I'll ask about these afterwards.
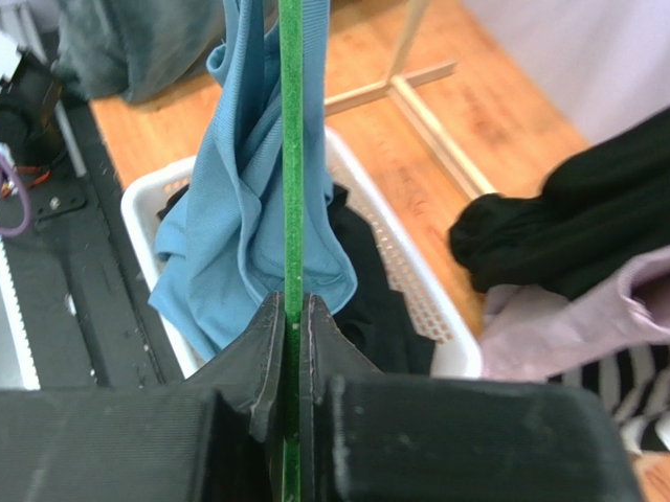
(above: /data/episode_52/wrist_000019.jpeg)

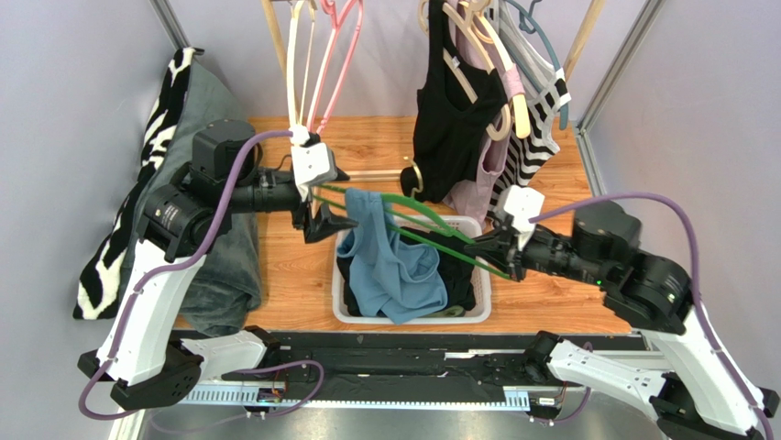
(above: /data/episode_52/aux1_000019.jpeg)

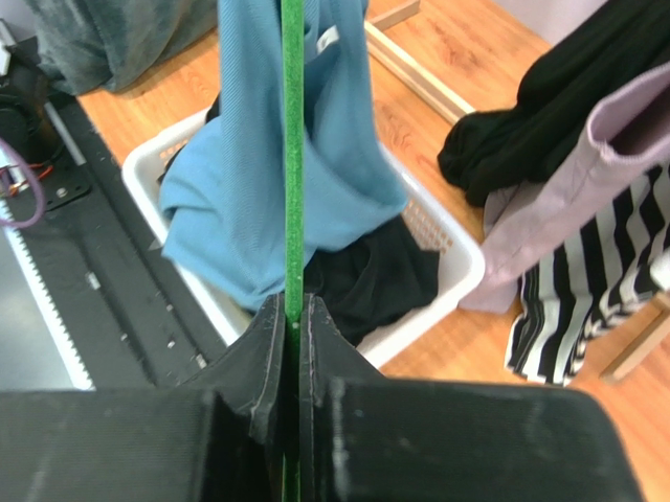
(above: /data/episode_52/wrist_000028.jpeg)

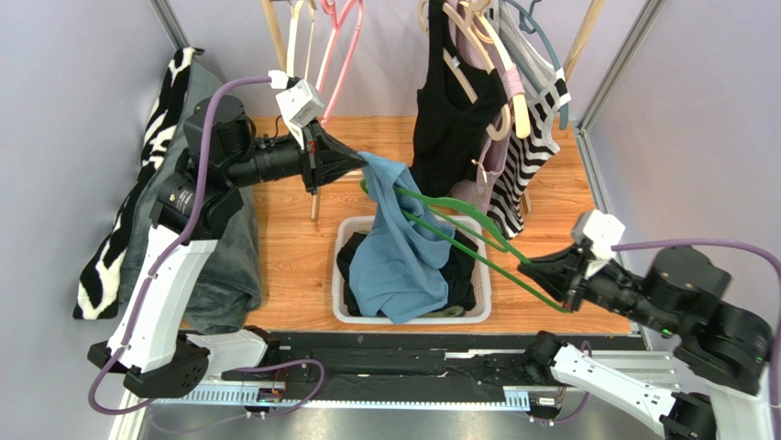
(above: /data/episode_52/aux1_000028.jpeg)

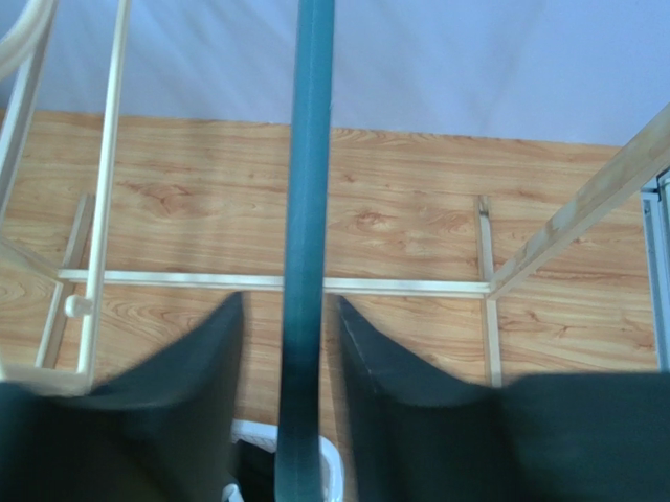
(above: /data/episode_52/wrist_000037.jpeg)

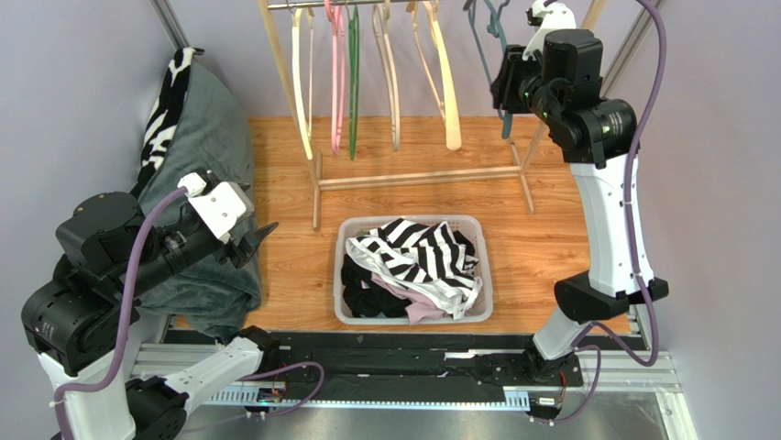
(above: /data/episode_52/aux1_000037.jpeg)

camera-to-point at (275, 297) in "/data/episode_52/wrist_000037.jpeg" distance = 62cm
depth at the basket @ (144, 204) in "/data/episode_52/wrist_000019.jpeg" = 47cm
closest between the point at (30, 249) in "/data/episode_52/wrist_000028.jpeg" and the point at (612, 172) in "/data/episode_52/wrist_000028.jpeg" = The point at (612, 172) in "/data/episode_52/wrist_000028.jpeg"
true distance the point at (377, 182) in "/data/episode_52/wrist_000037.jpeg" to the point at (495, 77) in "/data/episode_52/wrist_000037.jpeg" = 20cm
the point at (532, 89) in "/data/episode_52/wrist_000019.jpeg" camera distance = 81cm
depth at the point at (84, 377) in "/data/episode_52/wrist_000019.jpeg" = 46cm
